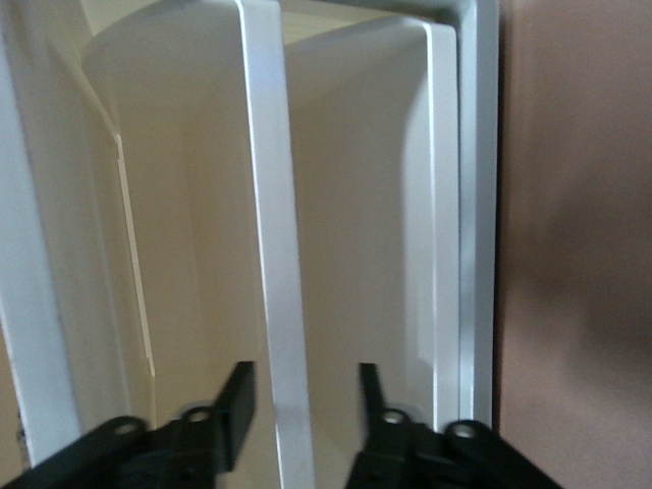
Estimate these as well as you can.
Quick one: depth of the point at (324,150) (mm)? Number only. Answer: 223
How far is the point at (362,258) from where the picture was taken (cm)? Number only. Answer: 21.3
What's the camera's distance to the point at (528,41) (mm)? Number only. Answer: 136
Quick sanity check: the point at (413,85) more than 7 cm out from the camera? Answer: Yes
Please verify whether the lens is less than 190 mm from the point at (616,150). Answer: Yes
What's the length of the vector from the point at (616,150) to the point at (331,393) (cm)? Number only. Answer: 23.0
